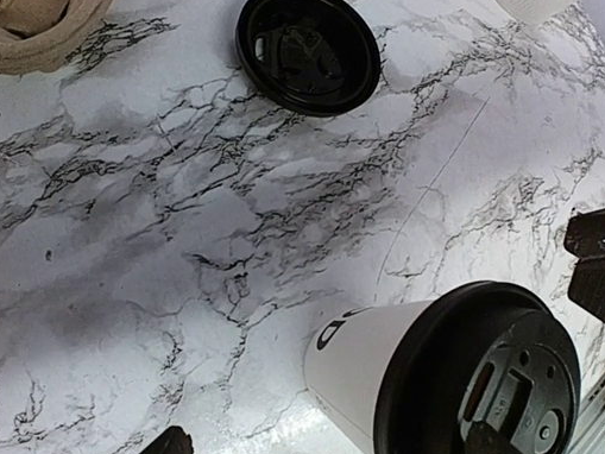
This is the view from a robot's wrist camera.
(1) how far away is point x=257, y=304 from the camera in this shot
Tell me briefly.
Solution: Point x=257, y=304 lies at roughly 204 mm from the camera.
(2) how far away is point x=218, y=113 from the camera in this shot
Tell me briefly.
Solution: Point x=218, y=113 lies at roughly 211 mm from the camera.
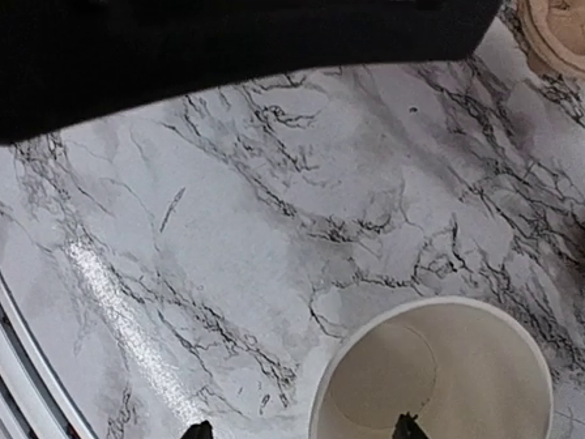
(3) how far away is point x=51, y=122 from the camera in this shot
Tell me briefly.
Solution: Point x=51, y=122 lies at roughly 41 mm from the camera.
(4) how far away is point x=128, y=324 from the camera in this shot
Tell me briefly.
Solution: Point x=128, y=324 lies at roughly 247 mm from the camera.
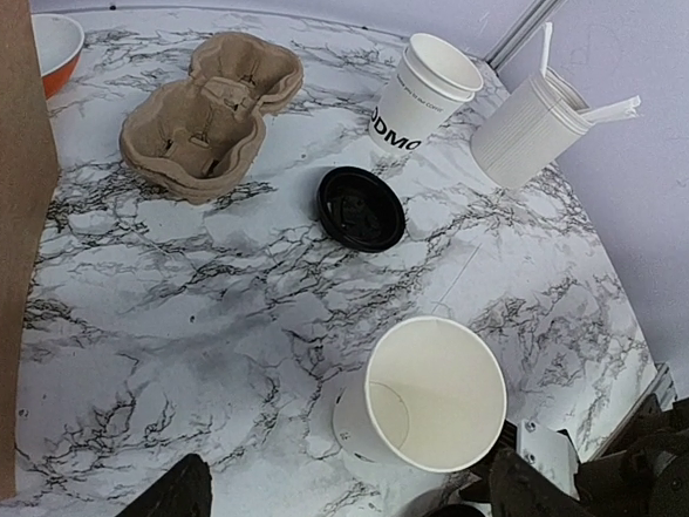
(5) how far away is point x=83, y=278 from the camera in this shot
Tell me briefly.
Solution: Point x=83, y=278 lies at roughly 249 mm from the camera.
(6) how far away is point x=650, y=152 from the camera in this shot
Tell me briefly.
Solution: Point x=650, y=152 lies at roughly 542 mm from the camera.
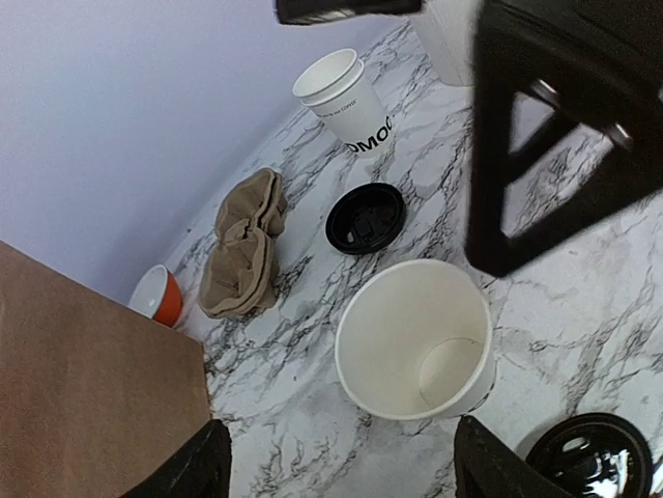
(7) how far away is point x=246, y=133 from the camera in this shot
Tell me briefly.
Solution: Point x=246, y=133 lies at roughly 641 mm from the camera.
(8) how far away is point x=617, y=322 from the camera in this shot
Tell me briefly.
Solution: Point x=617, y=322 lies at roughly 197 mm from the camera.
